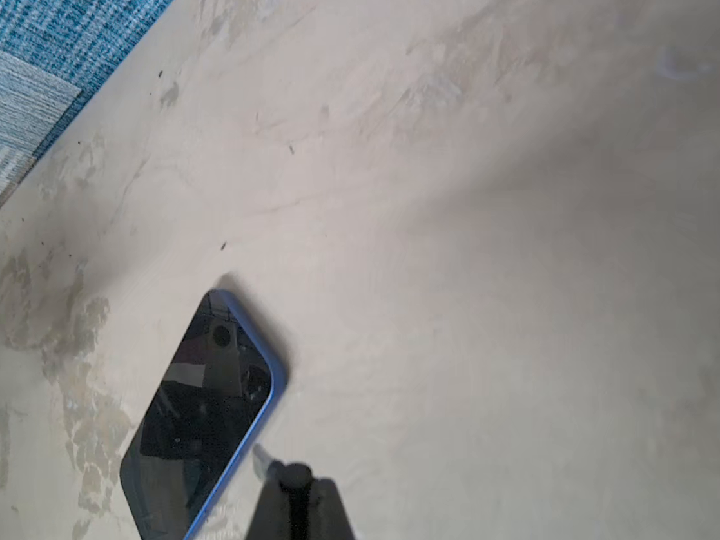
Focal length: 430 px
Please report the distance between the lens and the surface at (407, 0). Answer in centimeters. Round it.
Approx. 19 centimeters

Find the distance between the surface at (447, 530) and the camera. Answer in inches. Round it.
Approx. 6 inches

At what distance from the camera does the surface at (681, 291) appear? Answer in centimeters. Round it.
Approx. 14 centimeters

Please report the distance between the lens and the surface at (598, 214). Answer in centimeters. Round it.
Approx. 15 centimeters

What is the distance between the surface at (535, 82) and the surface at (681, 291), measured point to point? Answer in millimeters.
Approx. 78 millimeters

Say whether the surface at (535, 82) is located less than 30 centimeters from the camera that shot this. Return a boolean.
True

